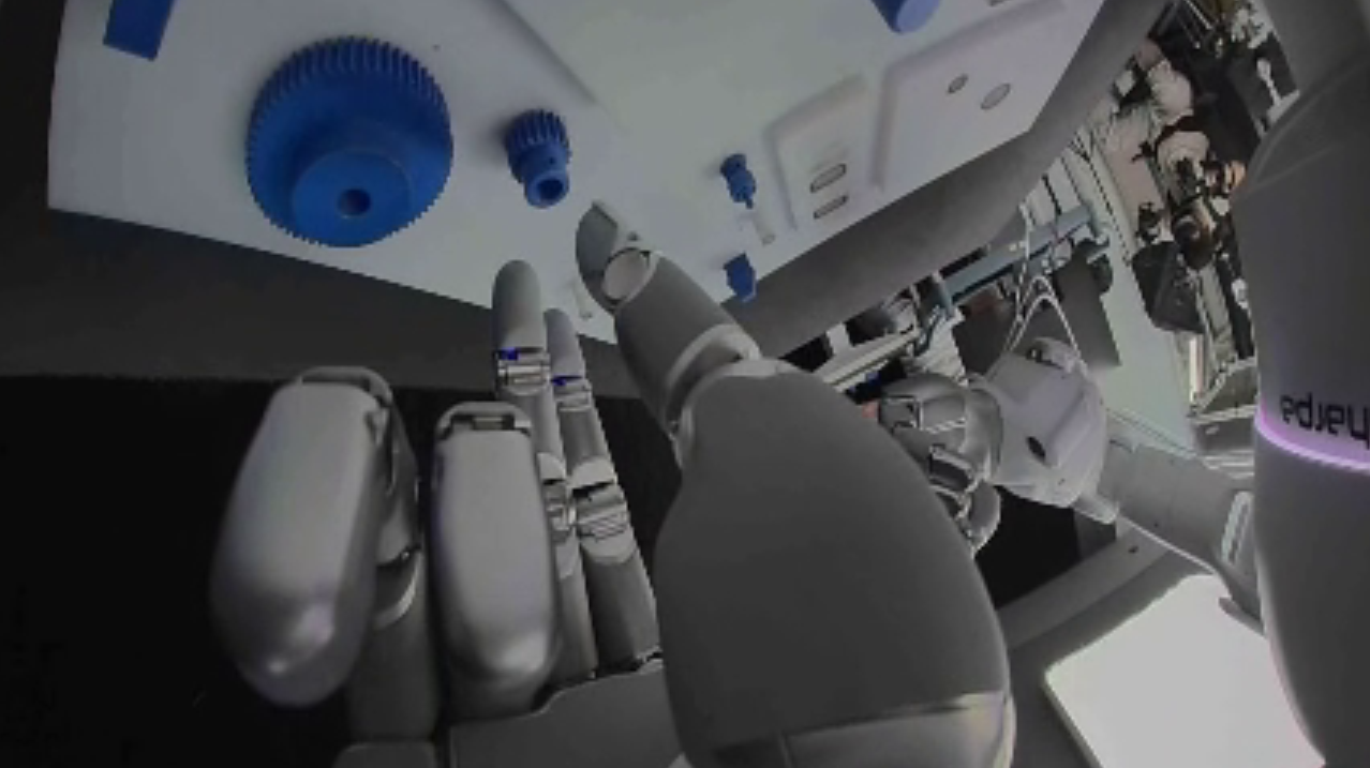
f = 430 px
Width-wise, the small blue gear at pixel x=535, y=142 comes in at 0.7 inches.
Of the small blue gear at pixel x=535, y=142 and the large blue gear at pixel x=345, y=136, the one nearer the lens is the large blue gear.
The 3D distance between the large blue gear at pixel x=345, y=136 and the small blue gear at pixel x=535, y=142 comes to 2.2 inches.
